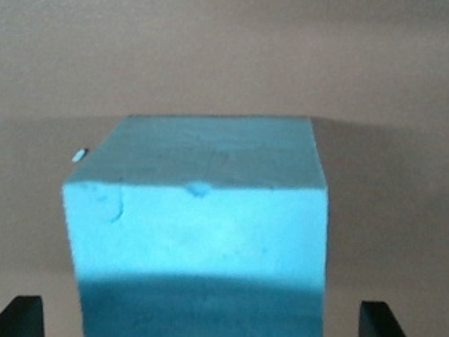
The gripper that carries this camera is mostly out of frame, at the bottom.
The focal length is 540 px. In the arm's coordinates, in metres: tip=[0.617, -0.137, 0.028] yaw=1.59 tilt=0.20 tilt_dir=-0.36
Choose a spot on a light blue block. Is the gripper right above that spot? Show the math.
Light blue block: at (196, 215)
Where the gripper would land: (202, 327)
Error right in the picture ≈ 0.004 m
Error up in the picture ≈ 0.050 m
Picture right, in the arm's axes = (cos(yaw), sin(yaw)) = (cos(1.59), sin(1.59)) = (-0.019, 1.000)
Picture up, in the arm's axes = (-sin(yaw), cos(yaw)) = (-1.000, -0.019)
Move = error right × picture right + error up × picture up = 0.004 × (-0.019, 1.000) + 0.050 × (-1.000, -0.019) = (-0.050, 0.003) m
Target = tip + move = (0.617, -0.137) + (-0.050, 0.003) = (0.567, -0.134) m
Distance to move = √((-0.050)² + 0.003²) = 0.050 m
Lined up (within 0.02 m)? 0.050 ≥ 0.02, so no
